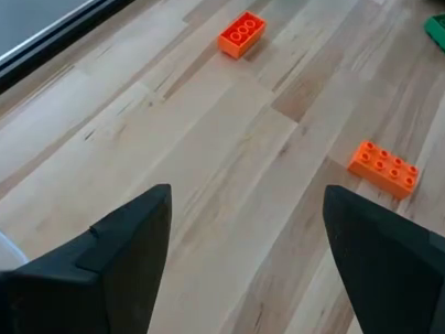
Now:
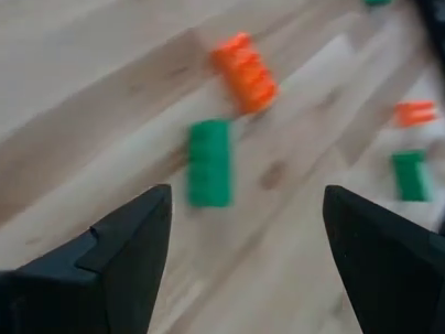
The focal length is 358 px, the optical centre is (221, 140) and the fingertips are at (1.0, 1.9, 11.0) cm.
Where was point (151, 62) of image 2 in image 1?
[311, 195]
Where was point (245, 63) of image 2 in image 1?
[378, 161]
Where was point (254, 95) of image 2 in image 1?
[401, 181]
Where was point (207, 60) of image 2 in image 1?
[348, 173]
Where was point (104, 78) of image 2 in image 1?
[286, 224]
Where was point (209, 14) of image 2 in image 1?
[332, 140]
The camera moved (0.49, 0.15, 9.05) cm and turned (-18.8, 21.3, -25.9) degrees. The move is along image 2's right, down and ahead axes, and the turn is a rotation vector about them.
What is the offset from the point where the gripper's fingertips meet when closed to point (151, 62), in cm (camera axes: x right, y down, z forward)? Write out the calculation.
In image 1: (311, 195)
Lens distortion: small
With the camera's turn undone = (311, 195) rotated by (18.8, -21.3, 25.9) degrees = (173, 83)
Parallax in x = 173 - 151 = 22 px
Pixels from centre = 173 - 221 = -48 px
Depth = (focal length · move right - pixels from centre · move ahead) / parallax = (358 · 0.49 - (-48) · 9.05) / 22 = (175.42 - (-434.4)) / 22 = 609.82 / 22 = 27.7 cm
Right of the camera = (x - centre x) · depth / focal length = (151 - 221) · 27.7 / 358 = -5.4 cm
Down from the camera = (y - centre y) · depth / focal length = (62 - 140) · 27.7 / 358 = -6.0 cm
Offset = (right, down, depth) - fingertips = (-5.4, -6.0, 27.7) - (1.0, 1.9, 11.0) = (-6.4, -7.9, 16.7) cm
Is that point where the fingertips would close? no
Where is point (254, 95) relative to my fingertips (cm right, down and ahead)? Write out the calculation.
In image 1: (401, 181)
Lens distortion: small, but the parallax is too slight for a reliable depth
Estimated depth ≈ 30.3 cm
Right of the camera = (x - centre x) · depth / focal length = (254 - 221) · 30.3 / 358 = 2.8 cm
Down from the camera = (y - centre y) · depth / focal length = (95 - 140) · 30.3 / 358 = -3.8 cm
Offset = (right, down, depth) - fingertips = (2.8, -3.8, 30.3) - (1.0, 1.9, 11.0) = (1.8, -5.7, 19.3) cm
Is that point where the fingertips would close? no
